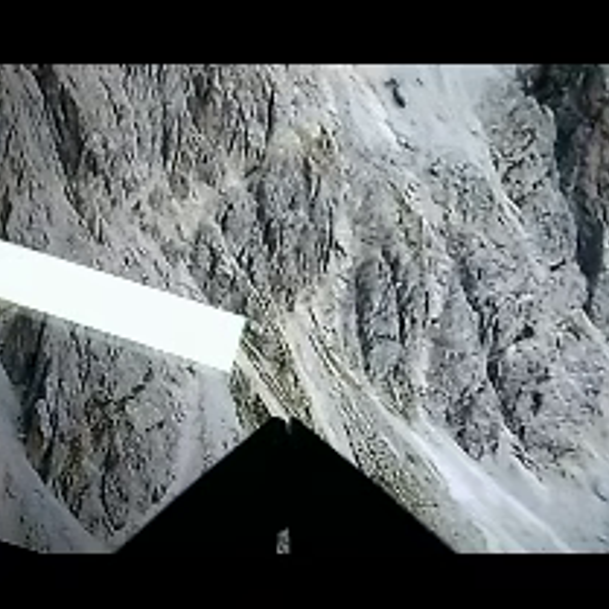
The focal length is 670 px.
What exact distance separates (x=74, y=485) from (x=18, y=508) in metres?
0.040

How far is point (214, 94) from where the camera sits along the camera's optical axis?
0.376m

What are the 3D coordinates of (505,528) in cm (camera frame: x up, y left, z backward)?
(-12.5, -11.2, -37.1)

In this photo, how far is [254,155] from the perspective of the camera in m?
0.375

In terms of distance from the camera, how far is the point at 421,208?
0.368 metres

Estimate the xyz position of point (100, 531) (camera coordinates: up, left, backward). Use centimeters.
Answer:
(-13.8, 12.4, -39.3)

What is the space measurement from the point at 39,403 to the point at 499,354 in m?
0.269

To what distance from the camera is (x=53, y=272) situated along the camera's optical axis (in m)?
0.390

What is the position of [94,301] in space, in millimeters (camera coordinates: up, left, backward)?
(2, 124, -389)

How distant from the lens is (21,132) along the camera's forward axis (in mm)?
388

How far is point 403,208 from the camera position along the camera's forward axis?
369mm

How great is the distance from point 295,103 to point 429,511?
239 millimetres

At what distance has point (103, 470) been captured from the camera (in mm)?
392

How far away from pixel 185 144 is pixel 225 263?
71mm

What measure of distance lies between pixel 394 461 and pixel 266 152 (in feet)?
0.613

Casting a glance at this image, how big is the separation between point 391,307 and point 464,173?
80 mm

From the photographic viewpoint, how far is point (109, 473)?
0.392 m

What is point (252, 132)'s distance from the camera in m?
0.375
